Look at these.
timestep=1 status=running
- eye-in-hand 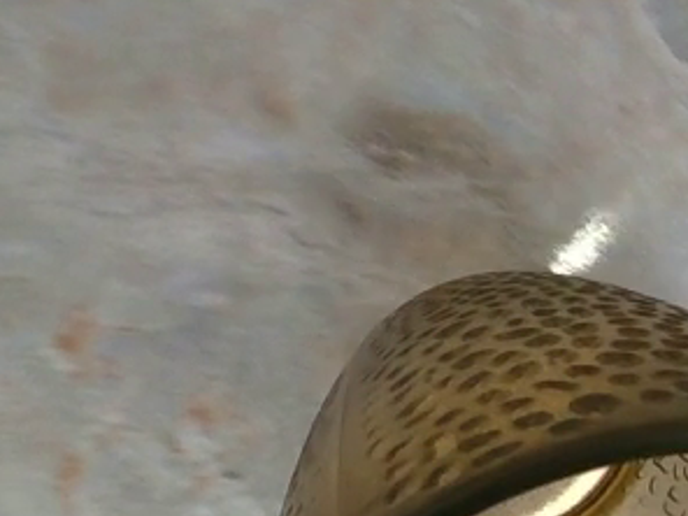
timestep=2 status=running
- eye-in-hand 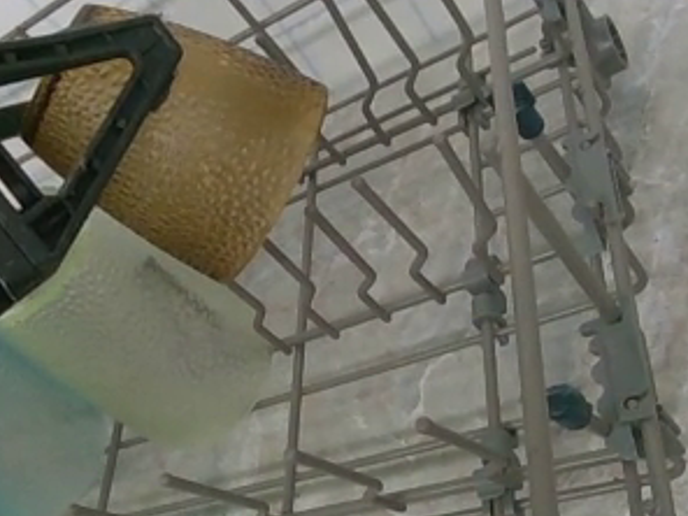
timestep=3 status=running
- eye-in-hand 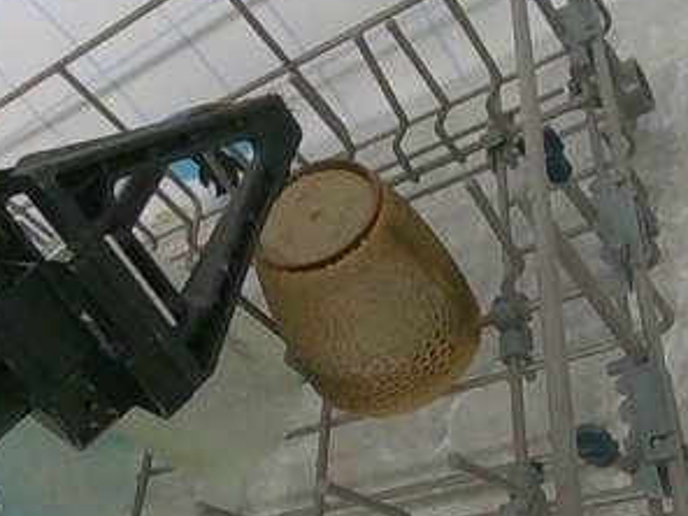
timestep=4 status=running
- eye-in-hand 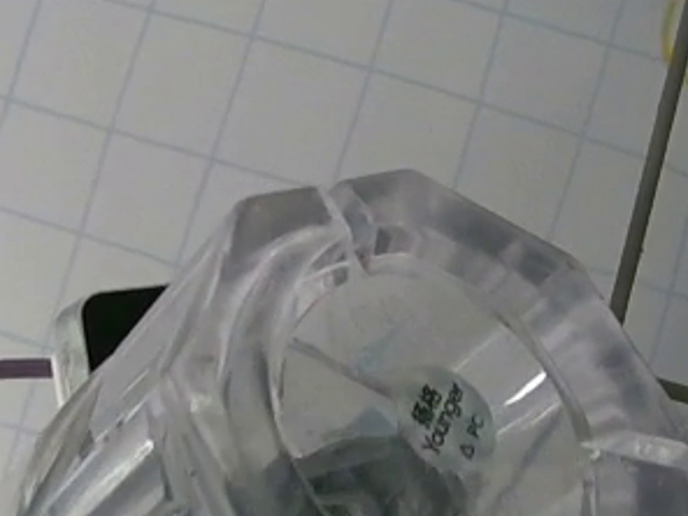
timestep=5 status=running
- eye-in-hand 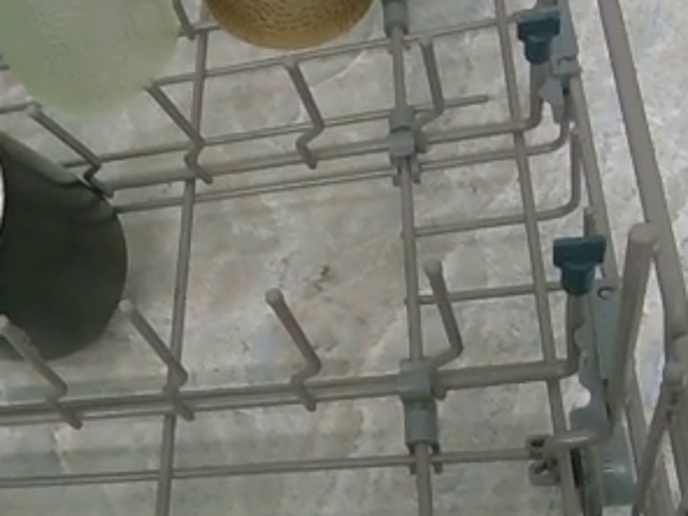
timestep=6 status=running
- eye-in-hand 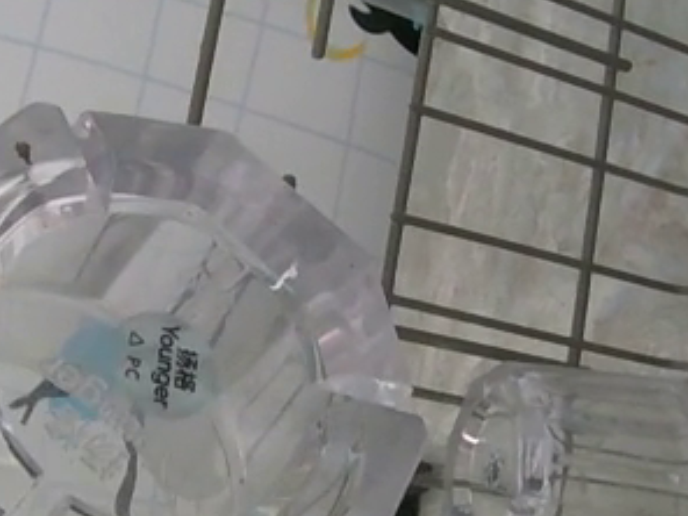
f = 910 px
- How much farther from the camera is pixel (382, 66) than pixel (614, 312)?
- approximately 319 mm
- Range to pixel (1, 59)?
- approximately 640 mm
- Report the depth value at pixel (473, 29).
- approximately 657 mm
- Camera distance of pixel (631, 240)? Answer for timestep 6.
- approximately 455 mm
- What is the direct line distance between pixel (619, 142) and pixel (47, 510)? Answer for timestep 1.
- approximately 124 mm
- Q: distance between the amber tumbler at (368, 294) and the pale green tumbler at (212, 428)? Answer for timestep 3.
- approximately 109 mm
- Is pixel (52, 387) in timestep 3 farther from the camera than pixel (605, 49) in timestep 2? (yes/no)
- no
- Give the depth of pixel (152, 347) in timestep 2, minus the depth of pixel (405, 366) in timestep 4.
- 245 mm
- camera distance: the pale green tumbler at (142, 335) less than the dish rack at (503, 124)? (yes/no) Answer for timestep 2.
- no
